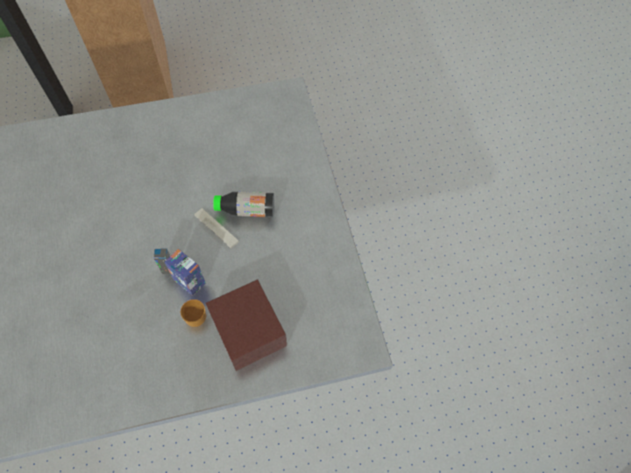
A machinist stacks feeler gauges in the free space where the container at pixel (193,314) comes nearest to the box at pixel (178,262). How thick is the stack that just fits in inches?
0.7
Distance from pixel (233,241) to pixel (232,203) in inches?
2.9
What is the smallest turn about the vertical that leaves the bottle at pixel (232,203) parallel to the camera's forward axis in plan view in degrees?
90
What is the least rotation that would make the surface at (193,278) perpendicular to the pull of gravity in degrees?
89
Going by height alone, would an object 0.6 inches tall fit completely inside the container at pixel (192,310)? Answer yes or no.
Yes
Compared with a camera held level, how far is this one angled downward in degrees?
62
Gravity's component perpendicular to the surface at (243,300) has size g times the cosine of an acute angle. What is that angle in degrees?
0
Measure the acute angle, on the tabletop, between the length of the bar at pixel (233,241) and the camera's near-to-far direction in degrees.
49
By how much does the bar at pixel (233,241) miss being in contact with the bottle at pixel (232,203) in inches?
0.5
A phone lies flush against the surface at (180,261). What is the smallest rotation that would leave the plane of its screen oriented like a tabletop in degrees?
0
